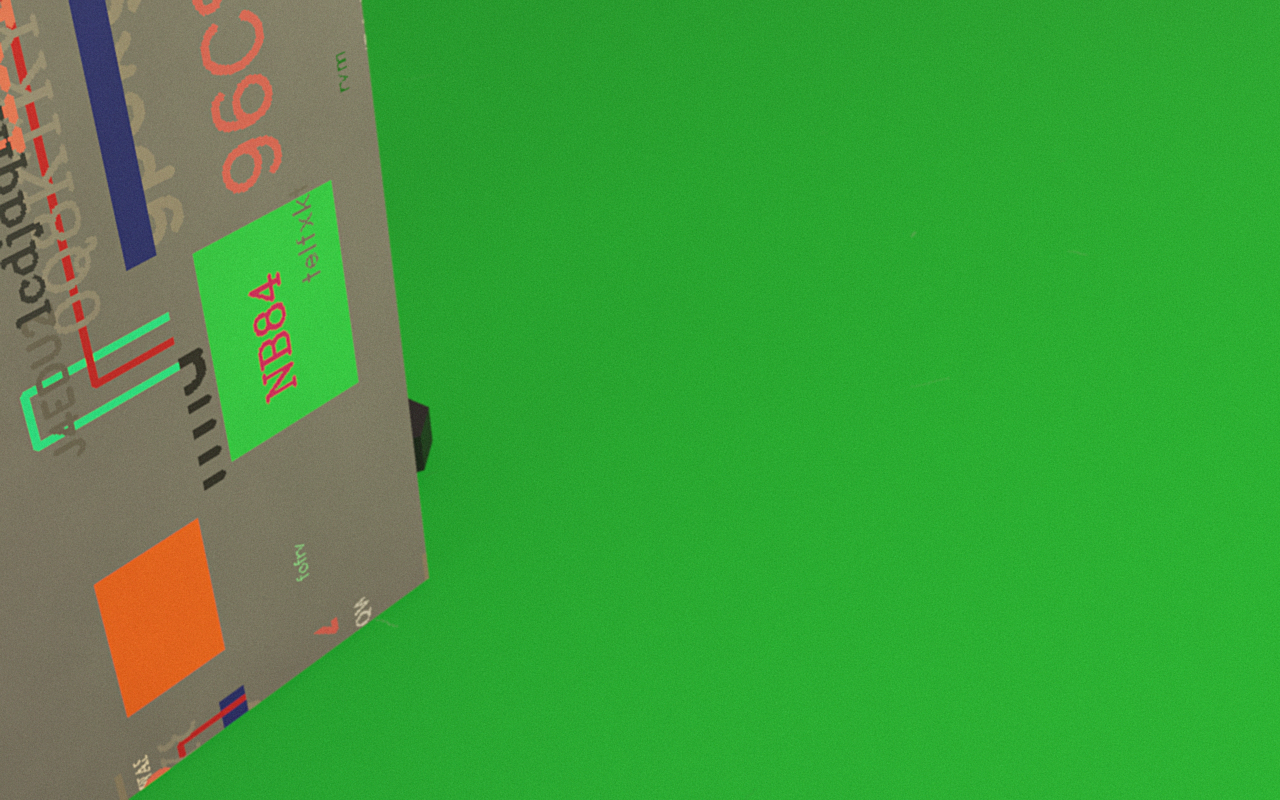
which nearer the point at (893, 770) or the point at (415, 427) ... The point at (893, 770)
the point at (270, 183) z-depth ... 33.1cm
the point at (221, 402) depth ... 34.1cm
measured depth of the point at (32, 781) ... 33.9cm
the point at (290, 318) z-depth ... 34.7cm
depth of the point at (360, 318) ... 36.2cm
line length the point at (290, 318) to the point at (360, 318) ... 1.8cm
